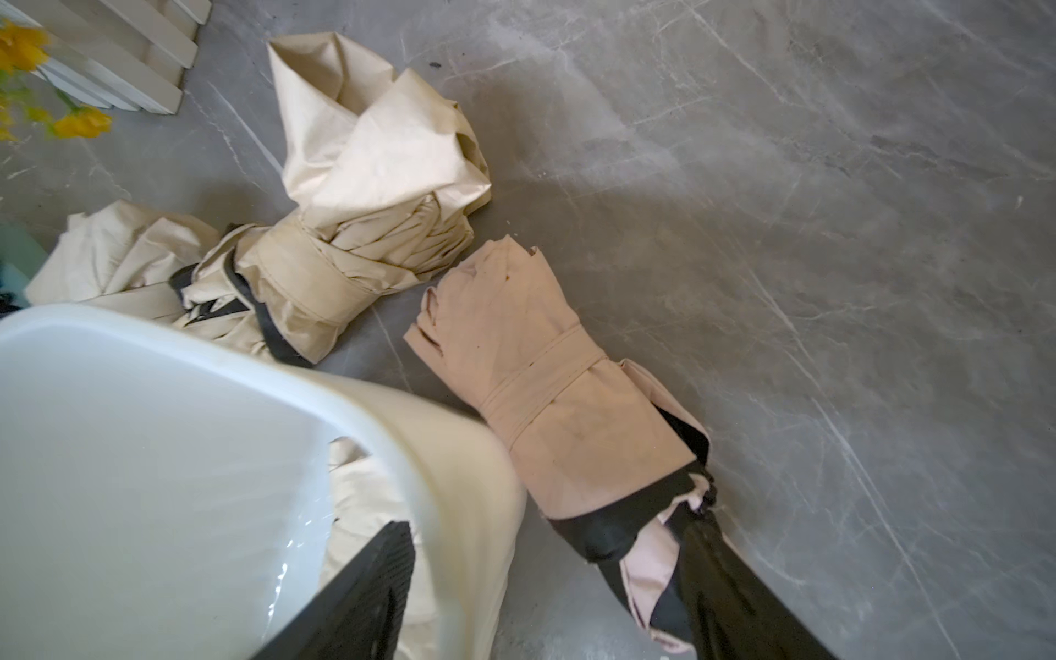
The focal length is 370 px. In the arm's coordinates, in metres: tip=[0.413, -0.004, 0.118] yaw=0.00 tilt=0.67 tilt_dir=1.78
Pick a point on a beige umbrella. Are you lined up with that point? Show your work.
Beige umbrella: pixel (599, 434)
Where the gripper would land if it went straight down: (562, 495)
Offset right in the picture ~ 0.015 m
Offset up in the picture ~ 0.023 m
Picture right, in the arm's axes = (cos(yaw), sin(yaw)) = (cos(0.00), sin(0.00)) = (1.000, 0.000)
Picture up, in the arm's axes = (-sin(yaw), cos(yaw)) = (0.000, 1.000)
Move = offset right * picture right + offset up * picture up = 0.015 * (1.000, 0.000) + 0.023 * (0.000, 1.000) = (0.015, 0.023) m
Target = tip + move = (0.413, -0.004) + (0.015, 0.023) = (0.428, 0.019) m
Length of the move = sqrt(0.015**2 + 0.023**2) = 0.027 m
Lined up (within 0.02 m)? 0.027 >= 0.02, so no
